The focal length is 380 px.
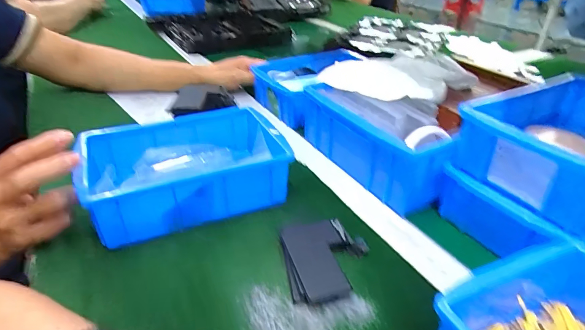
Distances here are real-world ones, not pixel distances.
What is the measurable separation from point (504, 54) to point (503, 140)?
0.792 metres

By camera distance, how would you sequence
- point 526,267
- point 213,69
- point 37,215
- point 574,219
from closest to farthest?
point 526,267, point 574,219, point 37,215, point 213,69

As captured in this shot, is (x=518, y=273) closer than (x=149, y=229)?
Yes

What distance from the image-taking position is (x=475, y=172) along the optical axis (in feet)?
1.149

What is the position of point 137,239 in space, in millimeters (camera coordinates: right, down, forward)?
(-144, 70, 349)

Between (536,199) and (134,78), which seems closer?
(536,199)

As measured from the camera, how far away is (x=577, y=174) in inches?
10.84

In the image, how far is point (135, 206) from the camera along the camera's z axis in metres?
0.327

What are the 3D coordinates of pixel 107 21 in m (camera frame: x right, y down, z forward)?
(-0.592, -0.458, 1.207)

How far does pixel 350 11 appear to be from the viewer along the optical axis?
1211 mm

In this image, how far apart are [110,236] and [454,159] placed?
0.323m

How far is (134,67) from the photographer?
65.6cm

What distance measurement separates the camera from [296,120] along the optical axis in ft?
1.805

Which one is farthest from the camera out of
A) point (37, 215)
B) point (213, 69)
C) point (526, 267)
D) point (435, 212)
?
point (213, 69)

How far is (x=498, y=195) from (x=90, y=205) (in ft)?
1.147

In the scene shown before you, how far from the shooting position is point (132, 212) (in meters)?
0.329

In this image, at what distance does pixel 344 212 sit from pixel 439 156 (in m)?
0.107

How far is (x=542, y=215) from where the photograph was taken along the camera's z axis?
1.005 feet

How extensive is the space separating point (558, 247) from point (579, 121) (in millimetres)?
228

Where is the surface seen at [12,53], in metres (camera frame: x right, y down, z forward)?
(-0.430, -0.172, 0.577)

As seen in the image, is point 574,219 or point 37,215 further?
point 37,215

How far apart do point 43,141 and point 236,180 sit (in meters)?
0.167

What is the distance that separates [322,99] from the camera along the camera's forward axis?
0.462 m
